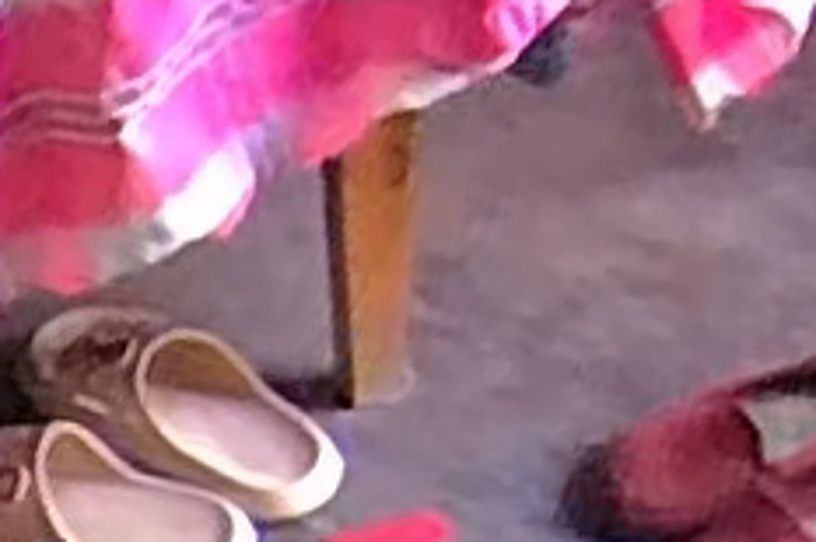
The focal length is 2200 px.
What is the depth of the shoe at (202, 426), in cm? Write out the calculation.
Opposite edges: (36, 330), (342, 482)
Real size parallel to the image plane ≈ 21.1 cm
Apparent size = √((342 − 36)² + (482 − 330)²) = 342 px
Depth = focal length × real size ÷ apparent size = 2200 × 21.1 ÷ 342 = 135.7 cm
